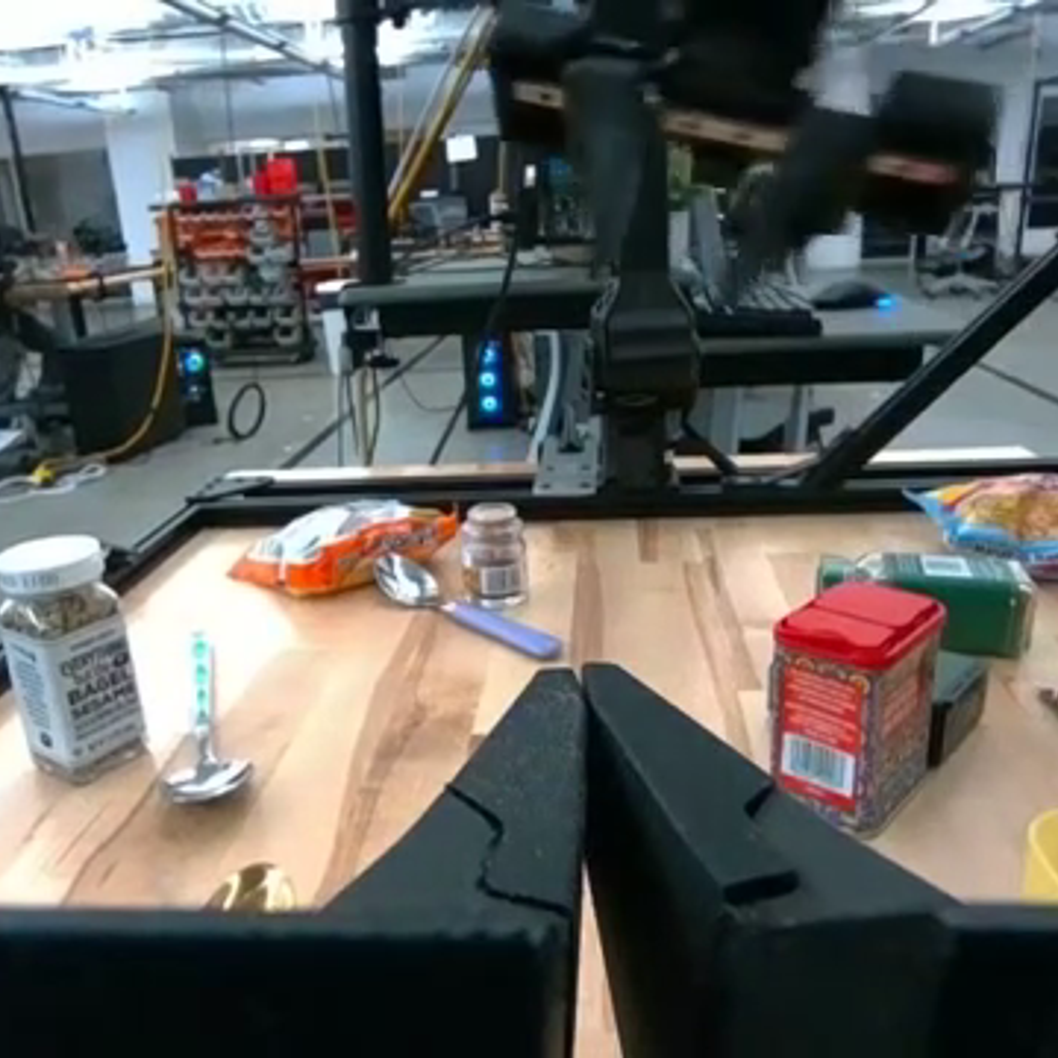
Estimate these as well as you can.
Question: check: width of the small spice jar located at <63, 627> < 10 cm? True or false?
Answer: true

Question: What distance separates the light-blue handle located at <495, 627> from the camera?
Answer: approximately 56.6 cm

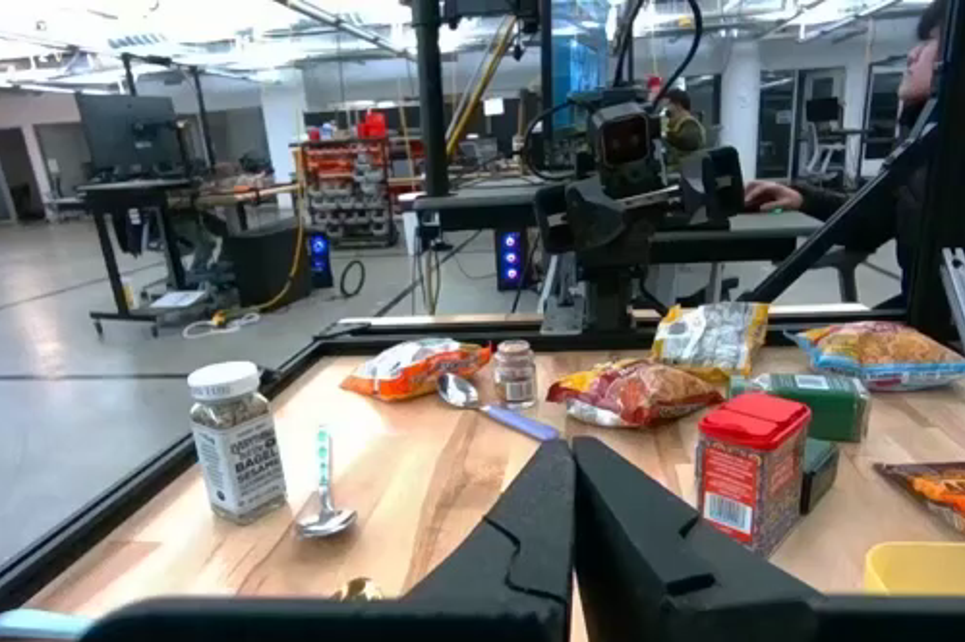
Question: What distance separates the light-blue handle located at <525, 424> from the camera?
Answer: approximately 56.5 cm

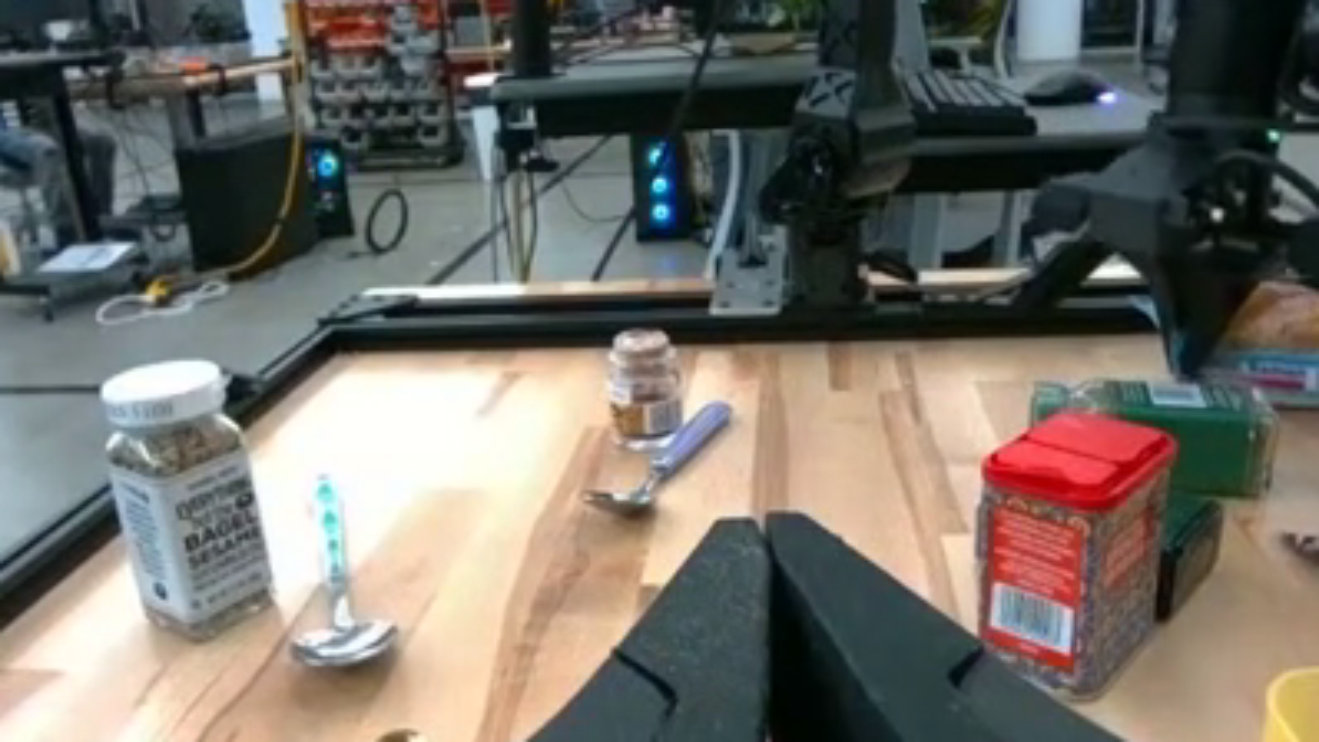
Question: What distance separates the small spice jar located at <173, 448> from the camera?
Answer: approximately 42.5 cm

